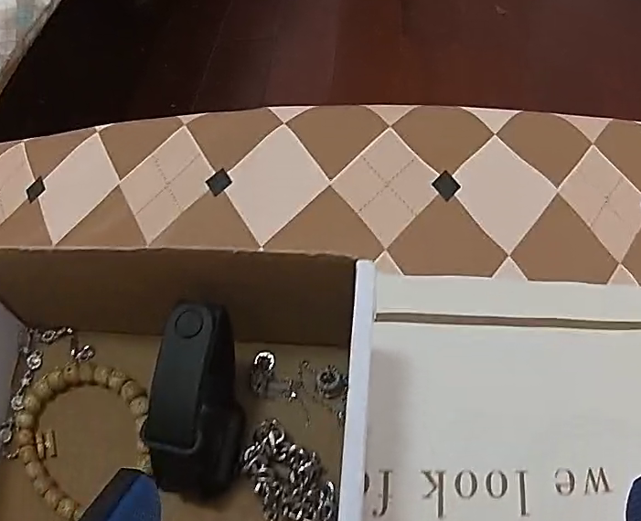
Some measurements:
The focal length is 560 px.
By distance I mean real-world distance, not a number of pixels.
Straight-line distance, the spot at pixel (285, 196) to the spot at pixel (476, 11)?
About 1.034 metres apart.
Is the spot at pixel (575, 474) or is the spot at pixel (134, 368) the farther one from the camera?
Probably the spot at pixel (134, 368).
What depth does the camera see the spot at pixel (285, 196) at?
Its depth is about 0.295 metres.
